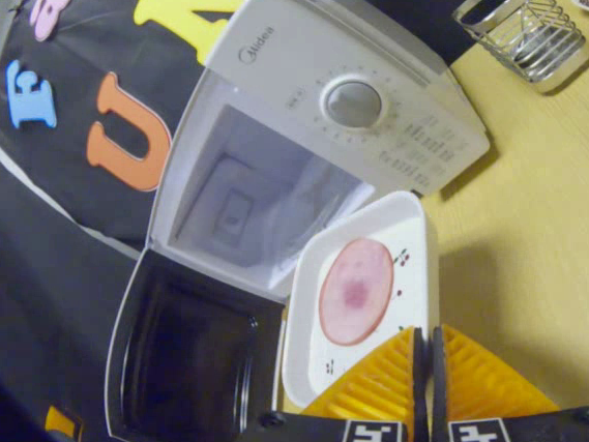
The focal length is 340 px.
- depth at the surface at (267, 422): 7.6 centimeters
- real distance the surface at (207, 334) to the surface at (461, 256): 37.9 centimeters
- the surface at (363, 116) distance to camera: 22.5 centimeters
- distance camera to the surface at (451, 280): 22.9 centimeters
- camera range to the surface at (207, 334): 45.3 centimeters
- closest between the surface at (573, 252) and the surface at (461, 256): the surface at (573, 252)
